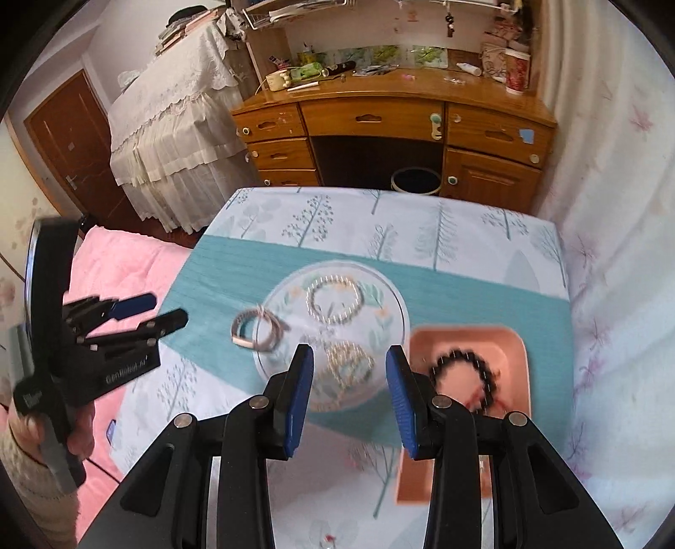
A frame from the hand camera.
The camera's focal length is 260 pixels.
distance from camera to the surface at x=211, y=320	360 millimeters
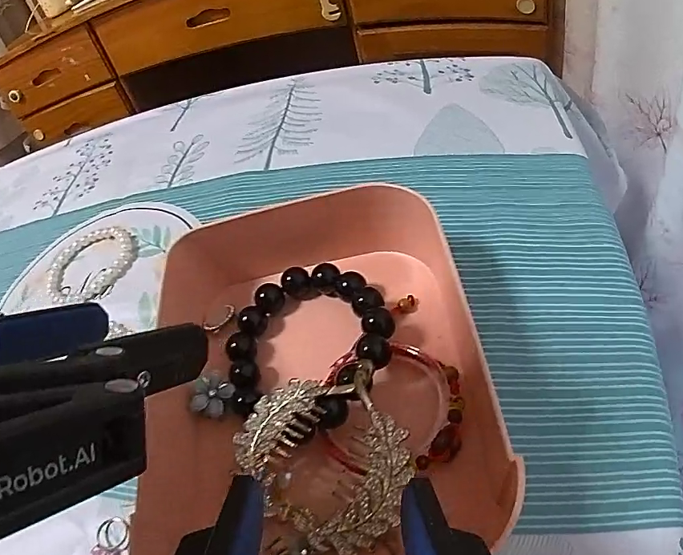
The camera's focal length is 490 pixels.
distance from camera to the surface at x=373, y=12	765 millimeters
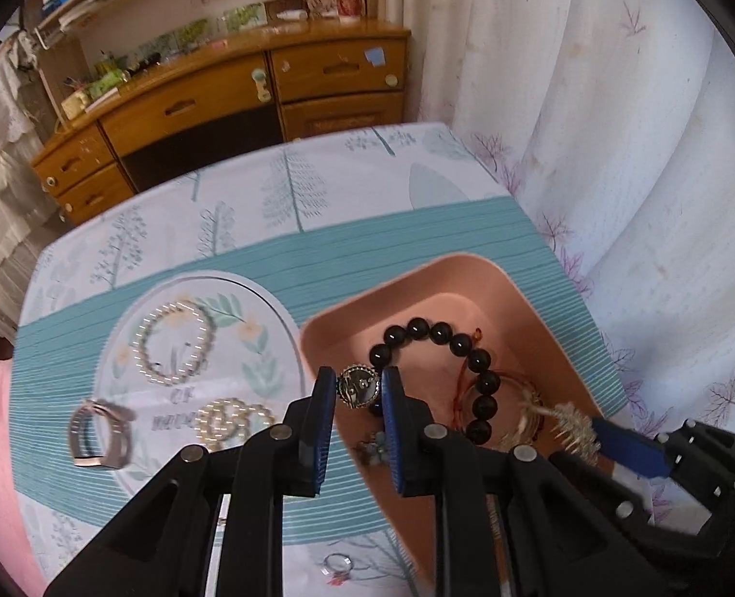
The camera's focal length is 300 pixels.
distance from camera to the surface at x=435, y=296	208 millimeters
